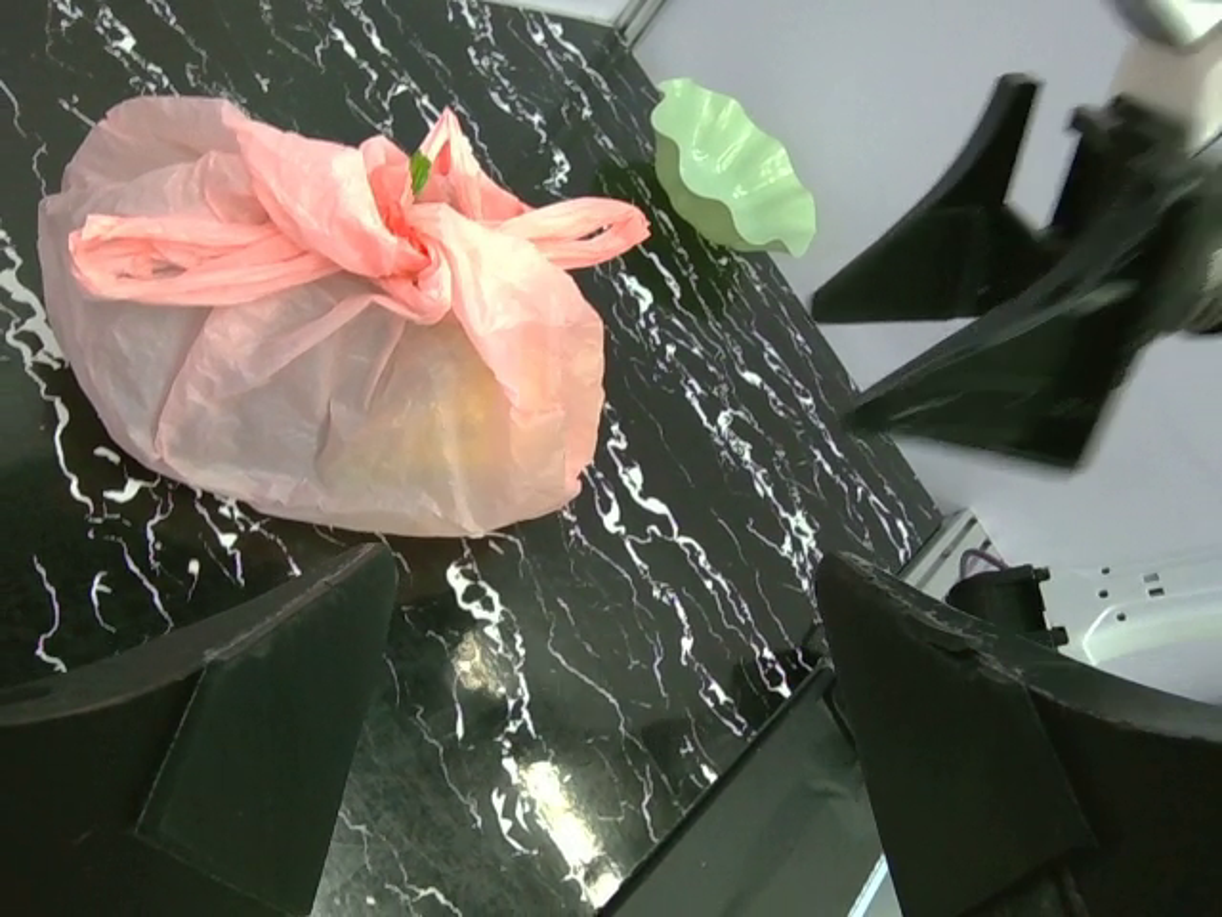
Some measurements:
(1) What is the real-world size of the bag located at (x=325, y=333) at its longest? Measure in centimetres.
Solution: 26.2 centimetres
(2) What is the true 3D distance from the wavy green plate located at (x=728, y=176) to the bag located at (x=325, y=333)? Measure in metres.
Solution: 0.656 metres
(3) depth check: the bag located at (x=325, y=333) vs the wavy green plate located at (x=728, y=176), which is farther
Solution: the wavy green plate
